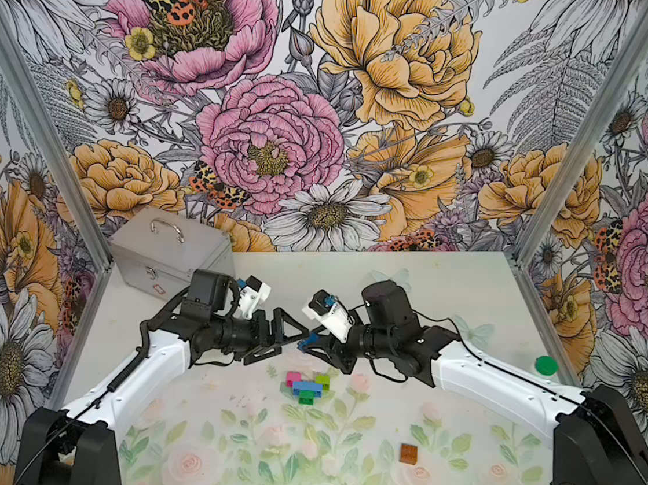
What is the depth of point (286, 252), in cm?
128.3
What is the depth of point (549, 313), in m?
1.169
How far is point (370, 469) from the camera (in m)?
0.871
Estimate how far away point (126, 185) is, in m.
1.096
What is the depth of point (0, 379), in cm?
84.1
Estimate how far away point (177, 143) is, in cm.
100.6
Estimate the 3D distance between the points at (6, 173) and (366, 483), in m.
0.925
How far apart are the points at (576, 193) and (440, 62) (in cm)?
47.2
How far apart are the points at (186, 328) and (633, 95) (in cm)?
97.0
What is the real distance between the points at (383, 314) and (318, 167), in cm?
51.5
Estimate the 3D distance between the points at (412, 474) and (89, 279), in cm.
95.6
